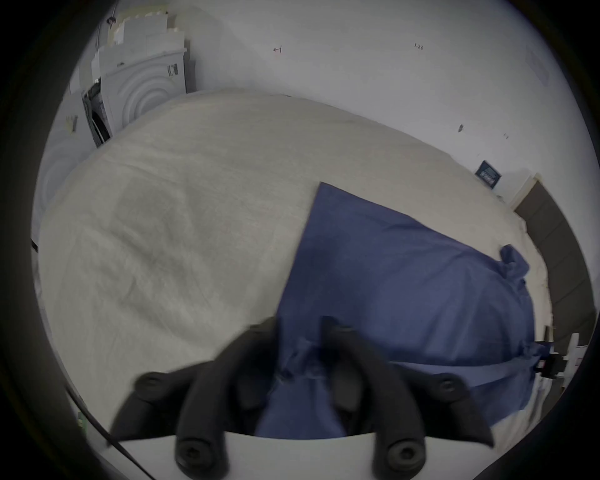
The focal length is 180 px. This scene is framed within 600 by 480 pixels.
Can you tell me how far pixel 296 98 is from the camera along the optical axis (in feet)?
2.060

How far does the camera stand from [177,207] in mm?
200

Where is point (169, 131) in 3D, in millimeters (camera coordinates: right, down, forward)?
(-358, -297, 333)

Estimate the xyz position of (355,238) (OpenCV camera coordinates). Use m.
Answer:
(0.066, -0.003, 0.207)

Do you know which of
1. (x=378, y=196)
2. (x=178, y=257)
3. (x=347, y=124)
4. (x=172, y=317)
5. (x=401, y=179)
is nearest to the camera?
(x=172, y=317)

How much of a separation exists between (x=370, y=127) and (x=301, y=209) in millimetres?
530

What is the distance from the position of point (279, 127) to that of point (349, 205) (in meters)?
0.285

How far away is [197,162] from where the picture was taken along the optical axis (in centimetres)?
25.9

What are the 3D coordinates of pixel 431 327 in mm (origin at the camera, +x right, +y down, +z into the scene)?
(153, 101, 153)

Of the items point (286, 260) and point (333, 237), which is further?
point (333, 237)

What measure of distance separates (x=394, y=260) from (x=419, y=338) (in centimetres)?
9.9

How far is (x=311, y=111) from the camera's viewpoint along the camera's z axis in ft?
1.650

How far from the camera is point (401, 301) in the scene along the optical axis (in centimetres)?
16.8

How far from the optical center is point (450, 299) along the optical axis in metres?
0.173

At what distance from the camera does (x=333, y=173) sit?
0.923ft

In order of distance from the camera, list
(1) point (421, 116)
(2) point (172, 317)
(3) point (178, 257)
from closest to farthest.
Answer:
1. (2) point (172, 317)
2. (3) point (178, 257)
3. (1) point (421, 116)

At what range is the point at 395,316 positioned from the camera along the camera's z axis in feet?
0.520

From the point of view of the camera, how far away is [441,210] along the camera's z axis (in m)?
0.286

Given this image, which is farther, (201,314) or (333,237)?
(333,237)

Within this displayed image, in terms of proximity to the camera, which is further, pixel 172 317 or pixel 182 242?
pixel 182 242

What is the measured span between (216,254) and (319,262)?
0.109 metres

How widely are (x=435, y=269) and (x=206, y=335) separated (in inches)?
11.11

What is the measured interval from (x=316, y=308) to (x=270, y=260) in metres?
0.067
